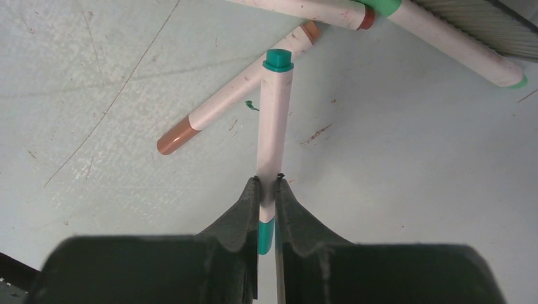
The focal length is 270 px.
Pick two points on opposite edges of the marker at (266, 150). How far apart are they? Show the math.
Physical size ≈ 1.1 cm
Edge pixels: (257, 150), (282, 152)
Apparent size = √((282 − 257)² + (152 − 150)²) = 25 px
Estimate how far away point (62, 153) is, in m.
0.191
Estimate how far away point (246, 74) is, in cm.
15.8
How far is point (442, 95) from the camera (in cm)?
17.1
